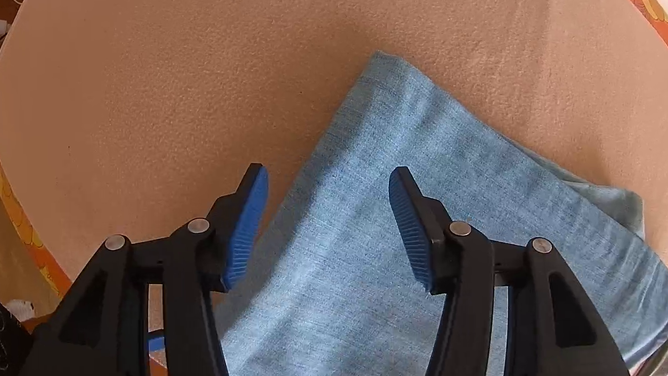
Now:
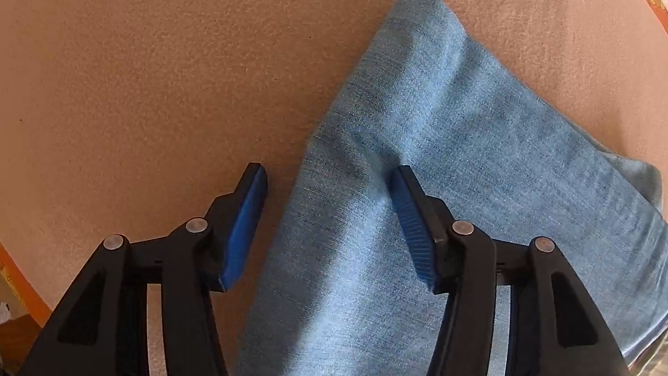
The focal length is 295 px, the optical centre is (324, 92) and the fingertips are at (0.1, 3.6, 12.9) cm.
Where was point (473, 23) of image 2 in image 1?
[442, 72]
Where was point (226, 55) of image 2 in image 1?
[237, 107]
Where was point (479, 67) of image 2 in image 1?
[443, 113]
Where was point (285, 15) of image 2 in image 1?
[282, 74]
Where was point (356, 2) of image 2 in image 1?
[339, 61]
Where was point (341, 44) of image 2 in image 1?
[325, 98]
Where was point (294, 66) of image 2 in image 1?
[288, 115]
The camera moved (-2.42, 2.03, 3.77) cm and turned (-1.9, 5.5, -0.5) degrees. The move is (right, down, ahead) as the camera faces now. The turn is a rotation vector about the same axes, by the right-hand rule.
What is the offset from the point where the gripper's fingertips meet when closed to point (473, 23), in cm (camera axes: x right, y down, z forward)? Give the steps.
In image 1: (442, 72)
Lens distortion: too large to triangulate
Depth by eye ≈ 14.3 cm
Right of the camera ≈ 8.2 cm
Down from the camera ≈ -3.8 cm
From the fingertips = (right, down, depth) − fingertips = (8.2, -3.8, 14.3) − (0.1, 3.6, 12.9) = (8.1, -7.4, 1.4) cm
Would closing now pinch that exact spot? no
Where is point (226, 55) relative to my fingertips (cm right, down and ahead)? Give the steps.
In image 1: (237, 107)
Lens distortion: small
Corrected for the turn = (237, 107) rotated by (1.9, -5.5, 0.5) degrees = (205, 97)
Shift in y = 97 − 55 = 42 px
Pixels from centre = 97 − 92 = 5 px
Depth = (focal length × move down − pixels from centre × move ahead) ÷ shift = (295 × 2.03 − 5 × 3.77) ÷ 42 = (598.85 − 18.85) ÷ 42 = 580 ÷ 42 = 13.8 cm
Right of the camera ≈ -4.8 cm
Down from the camera ≈ -1.8 cm
From the fingertips = (right, down, depth) − fingertips = (-4.8, -1.8, 13.8) − (0.1, 3.6, 12.9) = (-4.9, -5.4, 0.9) cm
Would closing now pinch that exact spot? no
